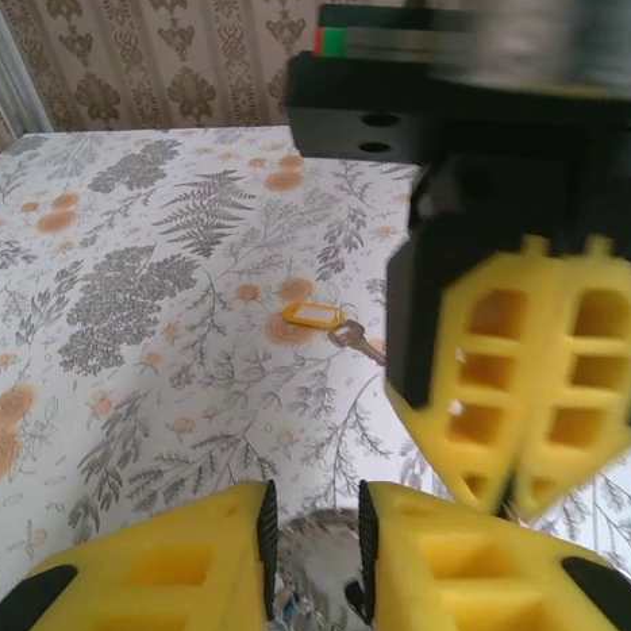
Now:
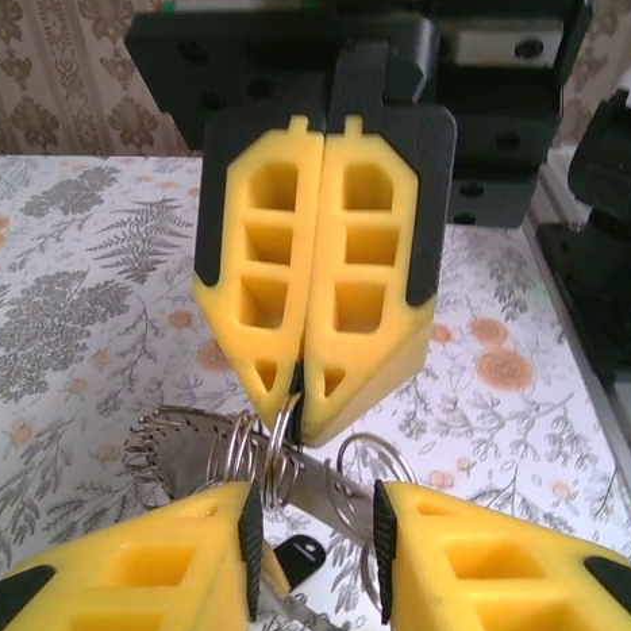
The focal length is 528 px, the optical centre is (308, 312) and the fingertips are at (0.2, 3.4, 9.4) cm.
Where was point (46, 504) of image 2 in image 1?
[128, 473]
